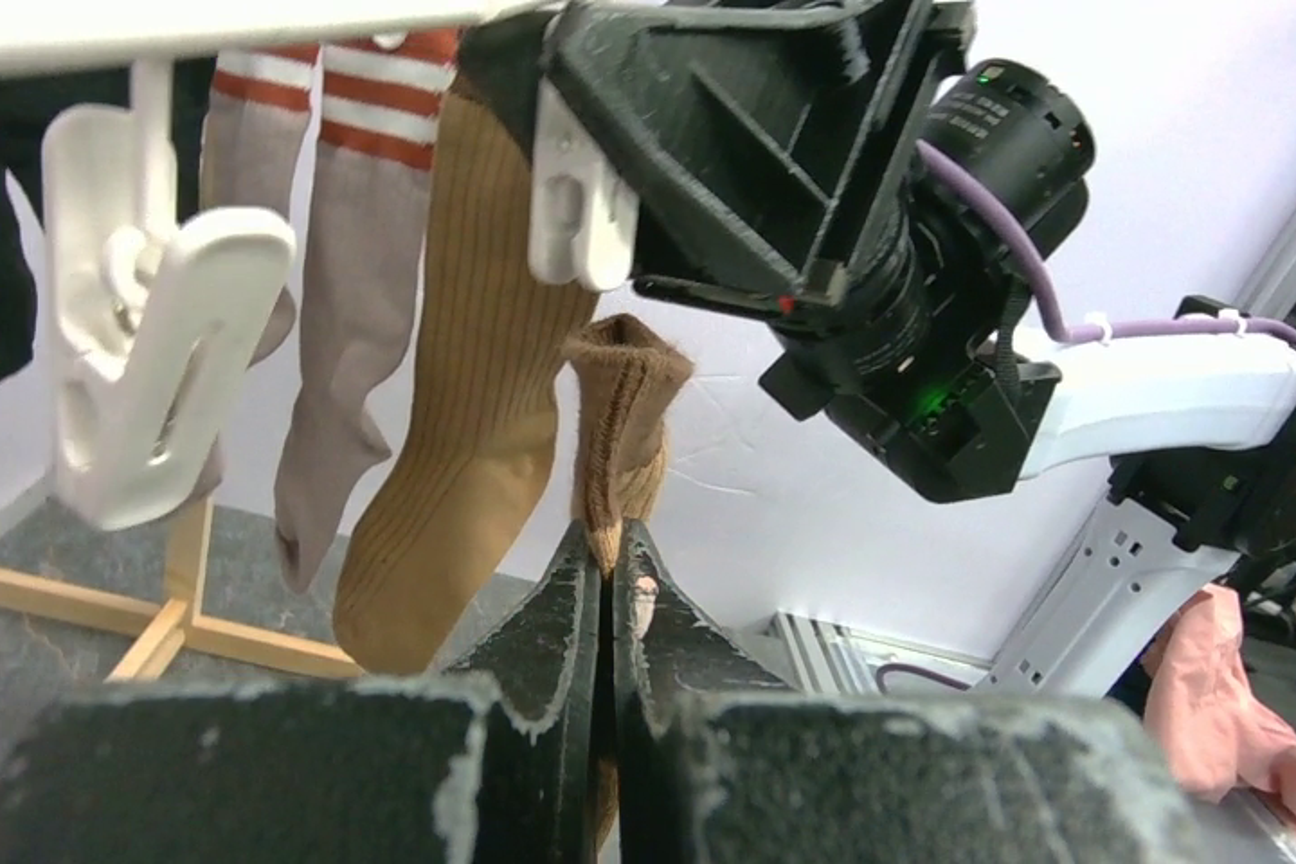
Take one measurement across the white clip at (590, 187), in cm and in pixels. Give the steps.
Physical size ≈ 2.0 cm
Edges: (533, 185), (630, 190)
Size in pixels = √((630 − 533)² + (190 − 185)²) = 97 px
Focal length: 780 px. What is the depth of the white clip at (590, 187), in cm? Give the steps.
Distance from the camera = focal length × physical size / size in pixels = 780 × 2.0 / 97 = 16.1 cm
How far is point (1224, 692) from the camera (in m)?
0.822
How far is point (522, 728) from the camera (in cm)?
4.1
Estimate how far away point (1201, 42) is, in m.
0.633
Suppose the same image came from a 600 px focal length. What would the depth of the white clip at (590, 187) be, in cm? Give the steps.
Distance from the camera = focal length × physical size / size in pixels = 600 × 2.0 / 97 = 12.4 cm
